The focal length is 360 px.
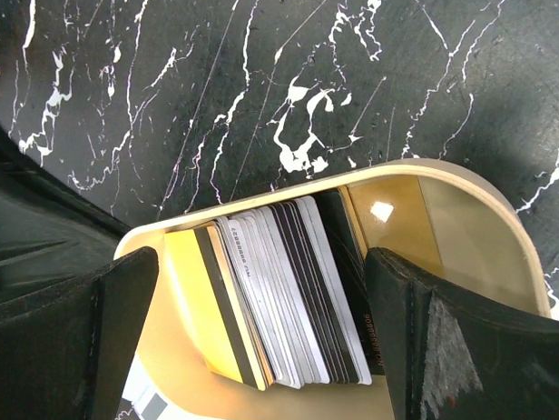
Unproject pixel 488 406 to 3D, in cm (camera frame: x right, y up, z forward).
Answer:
(4.1, -3.9, 6.9)

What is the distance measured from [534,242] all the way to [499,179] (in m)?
0.03

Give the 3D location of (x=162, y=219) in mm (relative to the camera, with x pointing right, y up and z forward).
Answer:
(-73, -6, 224)

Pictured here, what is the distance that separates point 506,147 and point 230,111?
0.403 ft

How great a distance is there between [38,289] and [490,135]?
0.21 m

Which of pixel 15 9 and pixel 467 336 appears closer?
pixel 467 336

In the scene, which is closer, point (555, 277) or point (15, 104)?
point (555, 277)

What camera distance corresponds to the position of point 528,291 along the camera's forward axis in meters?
0.13

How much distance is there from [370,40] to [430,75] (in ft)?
0.09

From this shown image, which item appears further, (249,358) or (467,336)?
(249,358)

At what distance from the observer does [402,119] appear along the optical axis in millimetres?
142

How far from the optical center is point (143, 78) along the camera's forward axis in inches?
8.16

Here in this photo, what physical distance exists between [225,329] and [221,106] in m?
0.11

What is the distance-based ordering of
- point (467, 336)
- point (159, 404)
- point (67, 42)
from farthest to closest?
point (159, 404)
point (67, 42)
point (467, 336)

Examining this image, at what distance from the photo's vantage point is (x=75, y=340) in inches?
3.29

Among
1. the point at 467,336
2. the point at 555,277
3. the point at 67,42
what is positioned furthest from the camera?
the point at 67,42

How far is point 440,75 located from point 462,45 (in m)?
0.01

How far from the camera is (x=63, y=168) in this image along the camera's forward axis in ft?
0.88

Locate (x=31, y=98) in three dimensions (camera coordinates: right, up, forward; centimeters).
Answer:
(-18.9, 8.5, 27.0)

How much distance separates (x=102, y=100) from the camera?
9.02 inches

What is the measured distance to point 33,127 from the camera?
0.28 metres

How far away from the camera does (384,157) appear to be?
149mm

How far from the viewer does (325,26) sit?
15.0cm
